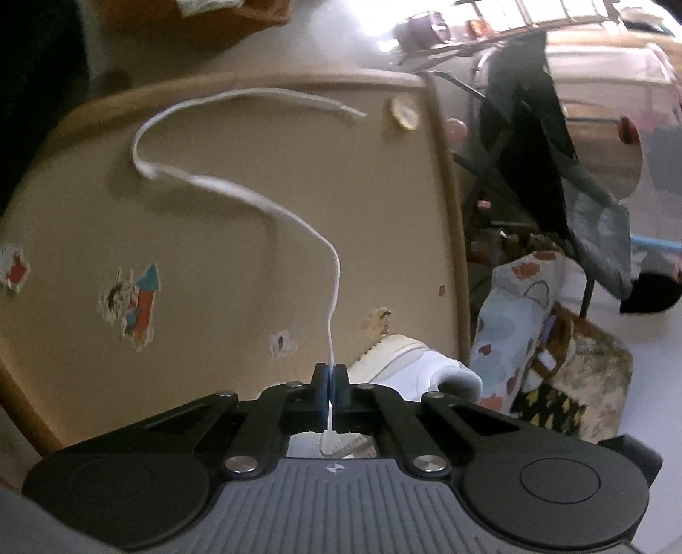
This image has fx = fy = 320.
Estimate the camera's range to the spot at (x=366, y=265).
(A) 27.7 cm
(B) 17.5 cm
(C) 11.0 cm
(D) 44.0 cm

(A)

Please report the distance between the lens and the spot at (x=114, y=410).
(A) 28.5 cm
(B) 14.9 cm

(B)

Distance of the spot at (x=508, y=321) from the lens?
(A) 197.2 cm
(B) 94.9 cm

(B)

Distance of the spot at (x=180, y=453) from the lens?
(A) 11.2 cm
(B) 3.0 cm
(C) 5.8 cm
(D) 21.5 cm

(C)

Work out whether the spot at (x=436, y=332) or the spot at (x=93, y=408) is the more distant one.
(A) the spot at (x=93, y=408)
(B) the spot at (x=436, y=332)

(B)

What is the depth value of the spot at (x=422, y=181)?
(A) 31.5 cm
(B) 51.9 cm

(A)

